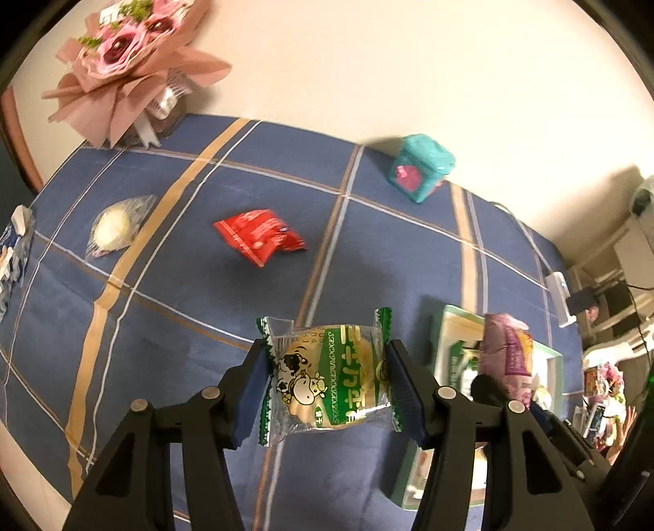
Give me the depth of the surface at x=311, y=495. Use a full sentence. The surface at x=311, y=495 lies at roughly 0.169 metres from the camera.
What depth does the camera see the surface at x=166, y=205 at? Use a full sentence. The estimated depth of the surface at x=166, y=205 from the camera is 0.272 metres.
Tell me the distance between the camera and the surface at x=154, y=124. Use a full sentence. The camera is separated from the surface at x=154, y=124 by 0.286 metres.
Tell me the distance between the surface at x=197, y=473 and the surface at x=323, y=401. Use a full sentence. Measured point to point, the surface at x=197, y=473 and the surface at x=323, y=401 are 0.062 metres apart.
